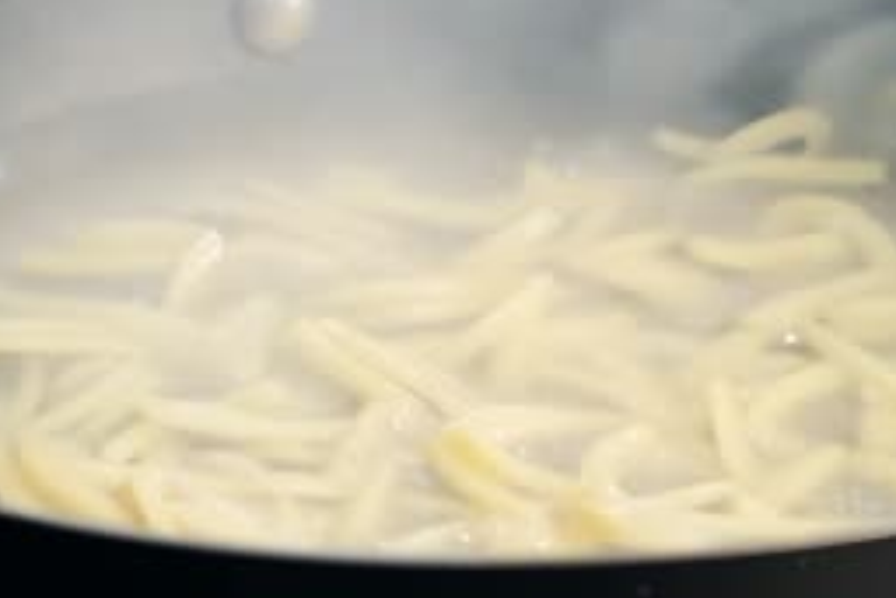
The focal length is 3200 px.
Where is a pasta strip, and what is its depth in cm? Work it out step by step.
Location: (236, 421)
Opposite edges: (138, 407), (344, 431)
Size in the image = sqrt((344 - 138)^2 + (431 - 407)^2) = 207 px
Physical size ≈ 3.6 cm
Depth = focal length * physical size / size in the image = 3200 * 3.6 / 207 = 55.7 cm
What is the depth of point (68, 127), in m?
0.661
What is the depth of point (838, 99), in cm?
67.6
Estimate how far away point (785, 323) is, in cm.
59.4
